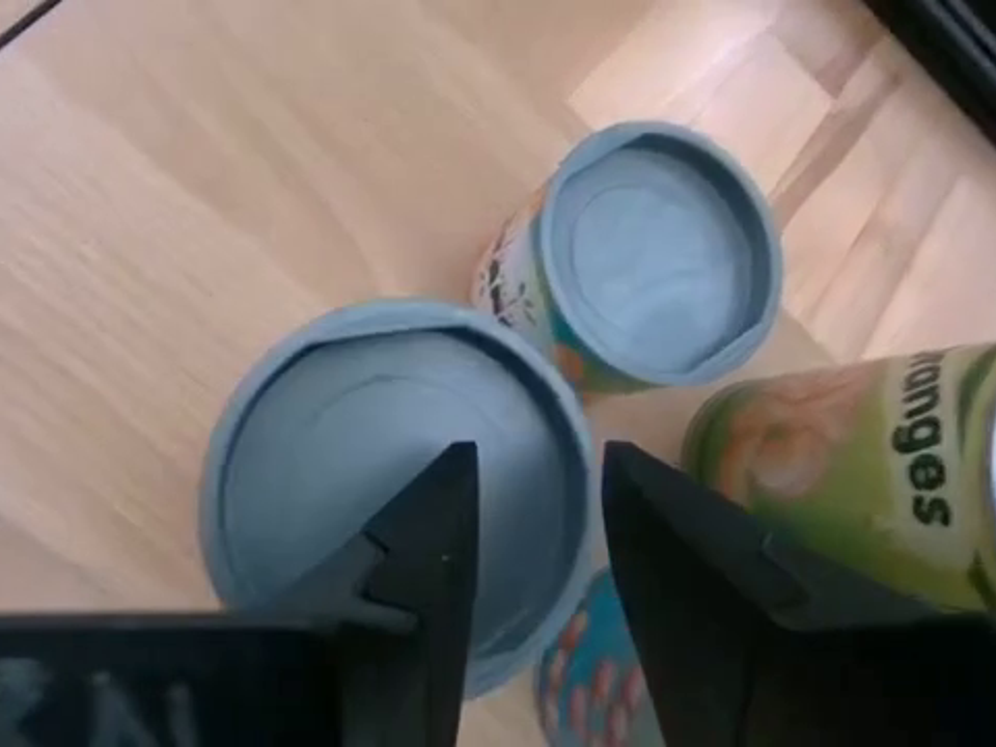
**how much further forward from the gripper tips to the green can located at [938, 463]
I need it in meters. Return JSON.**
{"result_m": 0.03}

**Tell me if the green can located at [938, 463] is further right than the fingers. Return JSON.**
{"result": true}

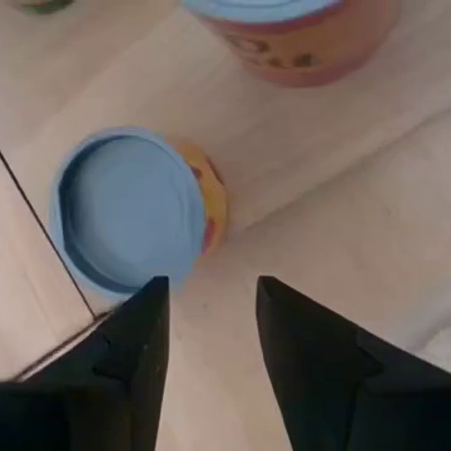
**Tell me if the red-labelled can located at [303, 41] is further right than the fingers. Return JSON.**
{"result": true}

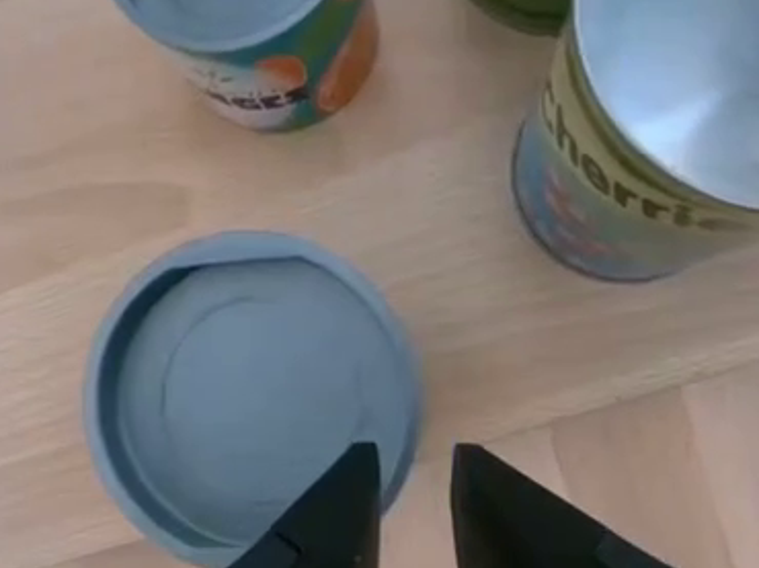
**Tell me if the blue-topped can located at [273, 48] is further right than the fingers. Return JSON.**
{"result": false}

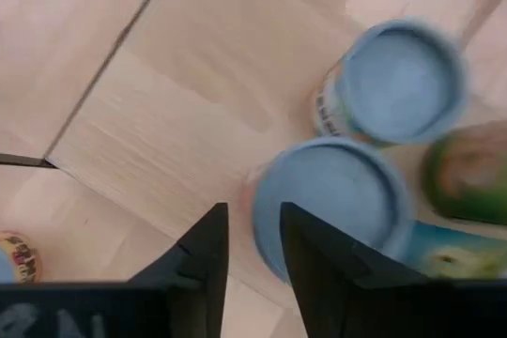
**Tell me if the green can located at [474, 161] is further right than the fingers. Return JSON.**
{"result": true}

